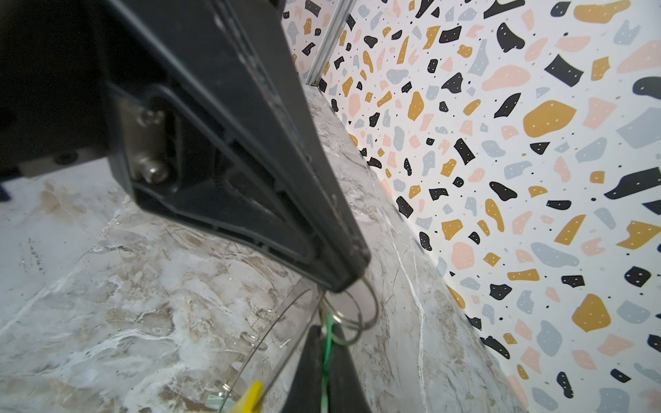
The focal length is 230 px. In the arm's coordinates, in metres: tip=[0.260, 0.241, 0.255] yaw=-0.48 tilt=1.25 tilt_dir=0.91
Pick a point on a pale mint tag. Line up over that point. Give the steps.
Pale mint tag: at (214, 398)
Spot straight below the gripper: (218, 394)
Gap right in the picture ~ -0.003 m
Gap up in the picture ~ -0.004 m
Picture right, in the arm's axes = (cos(yaw), sin(yaw)) = (cos(-0.48), sin(-0.48)) = (0.887, -0.462)
Picture up, in the arm's axes = (-sin(yaw), cos(yaw)) = (0.462, 0.887)
Move = gap right * picture right + gap up * picture up = -0.003 * (0.887, -0.462) + (-0.004) * (0.462, 0.887) = (-0.005, -0.002) m
Target = tip + move = (0.260, 0.241) + (-0.005, -0.002) = (0.255, 0.239) m
Length of the move = sqrt((-0.005)**2 + (-0.002)**2) = 0.005 m
Lined up already (within 0.02 m)? 0.005 < 0.02, so yes
